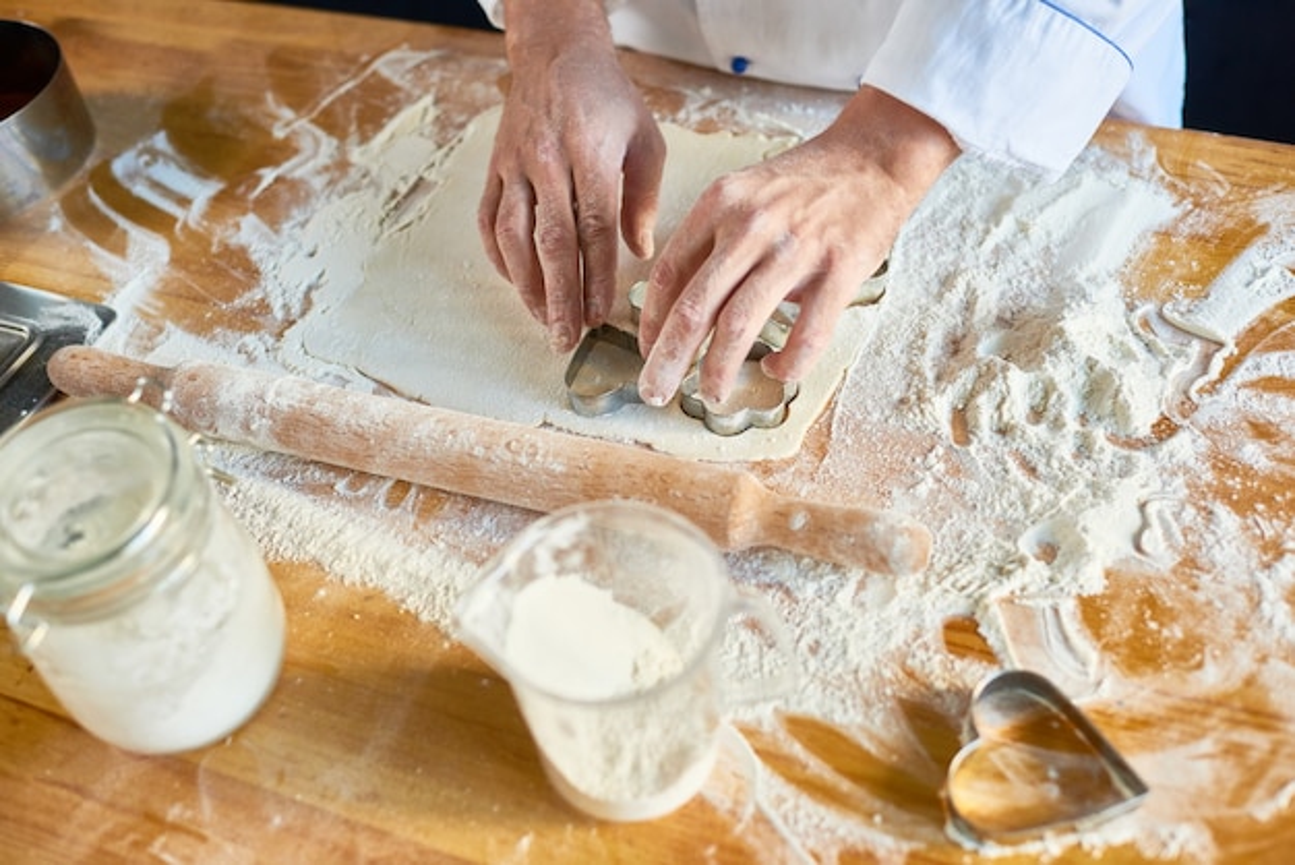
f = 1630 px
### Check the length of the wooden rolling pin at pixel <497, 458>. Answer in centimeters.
41.1

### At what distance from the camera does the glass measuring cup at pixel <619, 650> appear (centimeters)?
64.2

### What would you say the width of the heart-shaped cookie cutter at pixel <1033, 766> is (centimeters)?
7.7

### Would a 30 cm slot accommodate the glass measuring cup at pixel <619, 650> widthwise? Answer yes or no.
yes

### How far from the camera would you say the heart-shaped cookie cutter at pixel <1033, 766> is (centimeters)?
65.4

